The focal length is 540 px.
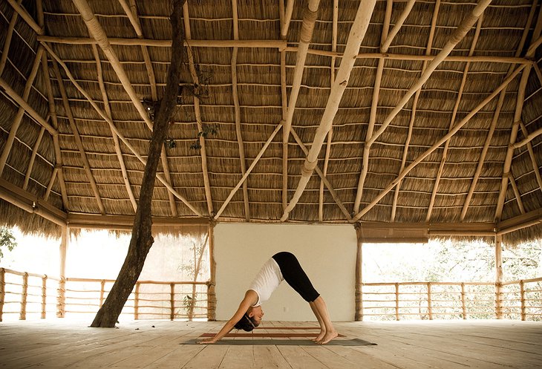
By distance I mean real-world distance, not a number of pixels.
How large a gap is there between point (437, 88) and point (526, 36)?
1.41m

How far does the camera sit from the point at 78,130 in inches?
342

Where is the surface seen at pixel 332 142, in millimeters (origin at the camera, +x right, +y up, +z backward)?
(1022, 698, -8820)

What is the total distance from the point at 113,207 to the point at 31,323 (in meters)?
3.32

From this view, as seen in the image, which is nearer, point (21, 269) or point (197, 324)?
point (197, 324)

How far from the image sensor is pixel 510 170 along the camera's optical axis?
907 centimetres

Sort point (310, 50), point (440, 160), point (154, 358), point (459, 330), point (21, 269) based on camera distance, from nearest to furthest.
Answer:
point (154, 358), point (459, 330), point (310, 50), point (440, 160), point (21, 269)

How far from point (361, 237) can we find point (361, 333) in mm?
4567

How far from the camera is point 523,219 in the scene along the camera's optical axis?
28.7 ft

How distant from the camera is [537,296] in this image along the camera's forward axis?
12383 millimetres

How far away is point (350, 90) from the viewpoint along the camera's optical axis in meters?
8.27

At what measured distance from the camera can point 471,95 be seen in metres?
8.40

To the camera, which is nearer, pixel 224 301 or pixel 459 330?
pixel 459 330

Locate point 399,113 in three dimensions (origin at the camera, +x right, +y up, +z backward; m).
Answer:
(2.07, 1.13, -8.58)

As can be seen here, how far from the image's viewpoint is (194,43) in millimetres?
7336

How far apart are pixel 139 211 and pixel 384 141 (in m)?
4.58

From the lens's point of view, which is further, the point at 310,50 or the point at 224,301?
the point at 224,301

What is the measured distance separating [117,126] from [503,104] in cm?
618

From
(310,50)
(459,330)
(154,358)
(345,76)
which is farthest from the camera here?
(310,50)

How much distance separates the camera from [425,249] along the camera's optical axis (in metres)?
14.5

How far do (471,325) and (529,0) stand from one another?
4.48 metres

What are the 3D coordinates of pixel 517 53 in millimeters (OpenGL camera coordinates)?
(3583, 1907, -7766)

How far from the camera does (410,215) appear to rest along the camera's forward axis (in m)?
9.69
